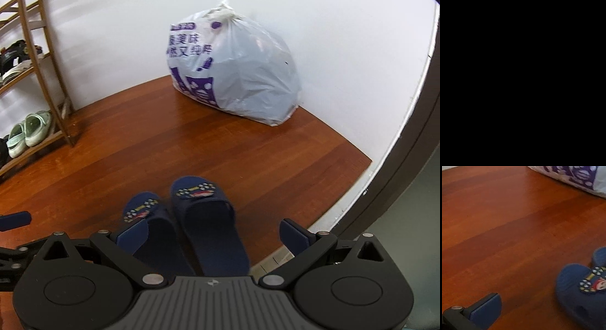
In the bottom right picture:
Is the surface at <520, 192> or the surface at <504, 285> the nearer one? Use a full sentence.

Depth-wise, of the surface at <520, 192> and the surface at <504, 285>, the nearer is the surface at <504, 285>.

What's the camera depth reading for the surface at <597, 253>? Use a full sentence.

By my estimate, the surface at <597, 253> is 34.7 centimeters from the camera.

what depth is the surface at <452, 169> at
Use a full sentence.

The camera sees the surface at <452, 169> at a depth of 60.7 centimeters.

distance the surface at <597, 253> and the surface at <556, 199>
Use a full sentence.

The surface at <597, 253> and the surface at <556, 199> sit about 21.8 centimeters from each other.

